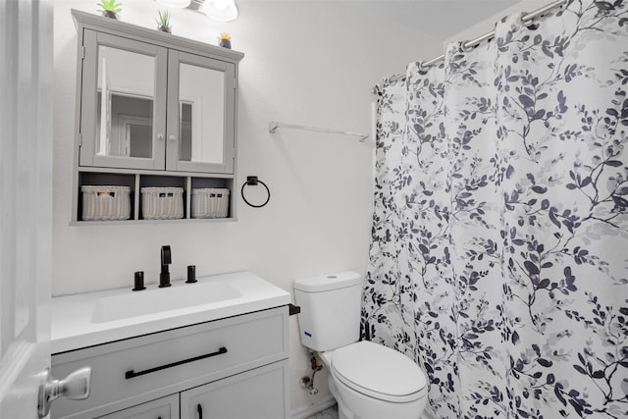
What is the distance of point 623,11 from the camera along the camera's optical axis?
1.01m

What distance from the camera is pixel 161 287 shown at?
4.46 ft

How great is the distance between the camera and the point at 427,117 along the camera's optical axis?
1.70m

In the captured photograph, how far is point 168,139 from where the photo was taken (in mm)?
1318

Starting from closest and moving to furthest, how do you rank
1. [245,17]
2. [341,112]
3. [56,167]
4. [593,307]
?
[593,307] < [56,167] < [245,17] < [341,112]

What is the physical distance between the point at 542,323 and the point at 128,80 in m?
1.90

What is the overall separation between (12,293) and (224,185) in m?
1.16

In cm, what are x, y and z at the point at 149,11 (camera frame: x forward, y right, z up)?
(143, -75, 91)

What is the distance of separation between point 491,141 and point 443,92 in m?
0.42

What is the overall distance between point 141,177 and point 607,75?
180 cm

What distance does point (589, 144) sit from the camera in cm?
108

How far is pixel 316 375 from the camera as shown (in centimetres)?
192

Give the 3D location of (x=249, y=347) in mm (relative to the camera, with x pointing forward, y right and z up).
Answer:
(1192, -247, -531)

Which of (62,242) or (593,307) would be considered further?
(62,242)

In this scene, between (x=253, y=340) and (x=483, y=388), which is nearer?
(x=253, y=340)

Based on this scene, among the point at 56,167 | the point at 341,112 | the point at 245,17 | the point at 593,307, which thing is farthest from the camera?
the point at 341,112

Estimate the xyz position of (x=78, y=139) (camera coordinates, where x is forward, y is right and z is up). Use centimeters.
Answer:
(116, -88, 26)

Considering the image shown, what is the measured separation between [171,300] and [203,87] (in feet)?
3.16

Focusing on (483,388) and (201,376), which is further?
(483,388)

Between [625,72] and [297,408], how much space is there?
7.01ft

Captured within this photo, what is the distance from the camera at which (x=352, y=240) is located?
80.6 inches

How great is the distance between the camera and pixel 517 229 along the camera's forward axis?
124 cm

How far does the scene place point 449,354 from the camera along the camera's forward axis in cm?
159
